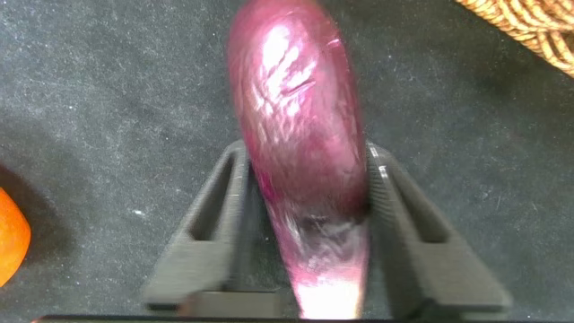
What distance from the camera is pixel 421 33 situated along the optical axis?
11.6 centimetres

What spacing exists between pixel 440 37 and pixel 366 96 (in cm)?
3.7

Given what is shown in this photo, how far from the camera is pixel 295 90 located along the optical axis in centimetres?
8.6

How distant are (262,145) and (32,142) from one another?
105 millimetres

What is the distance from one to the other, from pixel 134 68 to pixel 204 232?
0.249 ft

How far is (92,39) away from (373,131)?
0.120m

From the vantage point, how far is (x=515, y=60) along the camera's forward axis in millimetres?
121

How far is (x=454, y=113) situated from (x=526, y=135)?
3.7 cm

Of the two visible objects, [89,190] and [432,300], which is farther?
[89,190]

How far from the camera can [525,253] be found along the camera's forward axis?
0.149 metres

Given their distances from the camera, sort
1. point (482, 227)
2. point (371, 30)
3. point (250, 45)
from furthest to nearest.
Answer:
point (482, 227) > point (371, 30) > point (250, 45)

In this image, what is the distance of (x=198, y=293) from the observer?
0.206 feet

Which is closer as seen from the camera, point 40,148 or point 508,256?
point 40,148

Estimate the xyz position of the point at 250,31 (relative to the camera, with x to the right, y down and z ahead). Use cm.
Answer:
(-1.1, -4.0, 8.9)

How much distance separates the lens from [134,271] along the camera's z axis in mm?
144

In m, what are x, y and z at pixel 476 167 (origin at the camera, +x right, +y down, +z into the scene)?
(0.089, 0.001, 0.134)

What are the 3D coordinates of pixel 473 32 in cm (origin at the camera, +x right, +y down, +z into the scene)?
(7.6, -5.3, 11.7)

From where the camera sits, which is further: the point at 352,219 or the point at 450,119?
the point at 450,119

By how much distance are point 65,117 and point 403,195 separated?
136mm

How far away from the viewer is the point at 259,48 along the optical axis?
0.086 meters

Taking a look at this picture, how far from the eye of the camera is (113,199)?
0.434ft

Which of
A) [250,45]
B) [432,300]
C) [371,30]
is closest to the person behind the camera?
[432,300]

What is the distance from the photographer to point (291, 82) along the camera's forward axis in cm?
8.6
